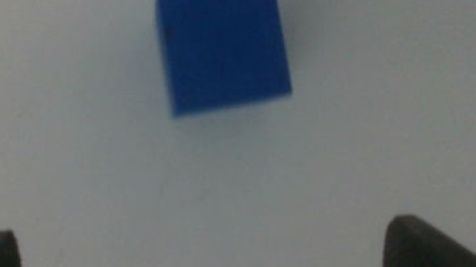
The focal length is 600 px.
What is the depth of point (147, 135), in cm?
30.6
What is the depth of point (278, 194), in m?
0.309
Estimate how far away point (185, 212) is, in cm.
30.4
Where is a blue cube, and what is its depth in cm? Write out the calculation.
Position in the image: (220, 29)
Endpoints: (162, 55), (282, 35)
Size in the image = √((282 − 162)² + (55 − 35)²) = 122 px
Physical size ≈ 5.3 cm
Distance from the camera = focal length × physical size ÷ size in the image = 600 × 5.3 ÷ 122 = 26.1 cm
